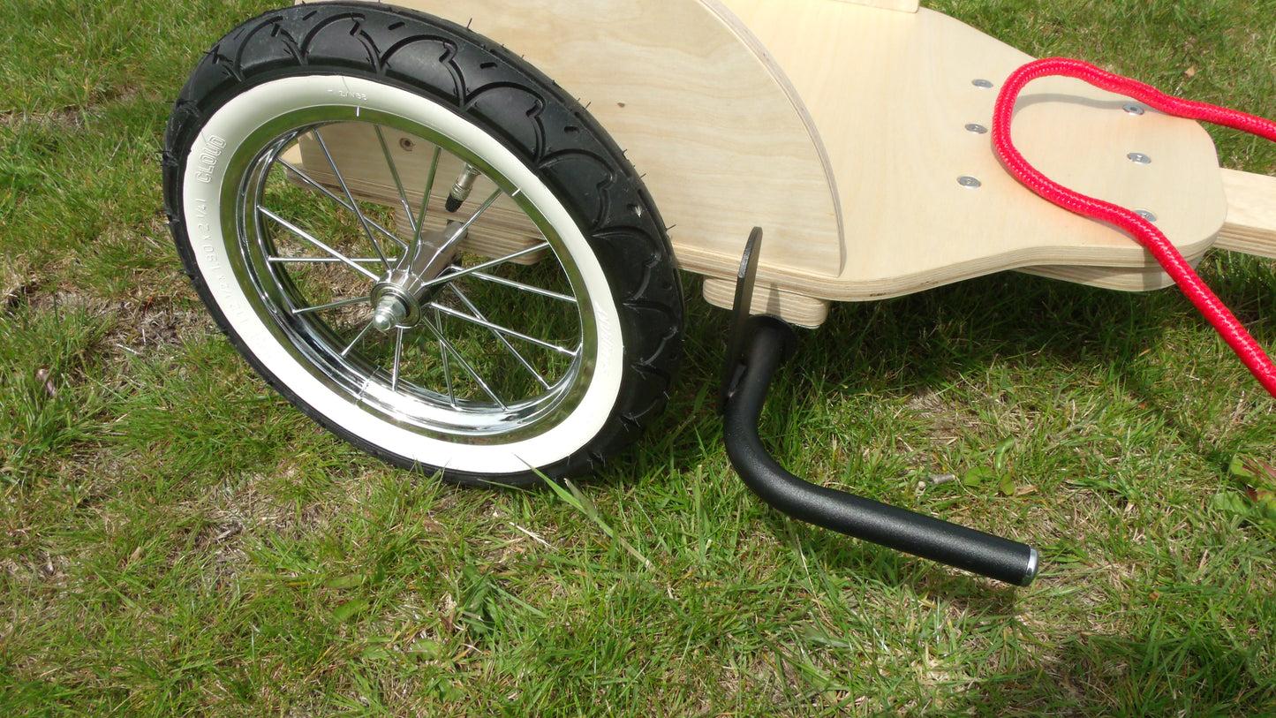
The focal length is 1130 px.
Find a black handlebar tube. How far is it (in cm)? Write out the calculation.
Location: (837, 502)
Edge pixels: (730, 394), (1029, 583)
Span in pixels = sqrt((1029 - 730)**2 + (583 - 394)**2) = 354 px
Real span ~ 15.1 cm
Depth = focal length * real span / span in pixels = 1130 * 15.1 / 354 = 48.2 cm
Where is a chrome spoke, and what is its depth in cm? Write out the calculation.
Location: (502, 329)
Edge pixels: (430, 304), (574, 355)
Span in pixels = sqrt((574 - 430)**2 + (355 - 304)**2) = 153 px
Real span ~ 7.9 cm
Depth = focal length * real span / span in pixels = 1130 * 7.9 / 153 = 58.3 cm
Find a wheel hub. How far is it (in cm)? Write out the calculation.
Location: (413, 281)
Edge pixels: (376, 329), (455, 223)
Span in pixels = sqrt((455 - 376)**2 + (329 - 223)**2) = 132 px
Real span ~ 6.5 cm
Depth = focal length * real span / span in pixels = 1130 * 6.5 / 132 = 55.6 cm
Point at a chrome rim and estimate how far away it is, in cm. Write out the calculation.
Location: (409, 275)
Edge pixels: (240, 146), (577, 404)
Span in pixels = sqrt((577 - 240)**2 + (404 - 146)**2) = 424 px
Real span ~ 22.8 cm
Depth = focal length * real span / span in pixels = 1130 * 22.8 / 424 = 60.8 cm
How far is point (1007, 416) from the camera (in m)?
0.66
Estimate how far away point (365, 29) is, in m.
0.47
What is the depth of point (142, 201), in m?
0.79
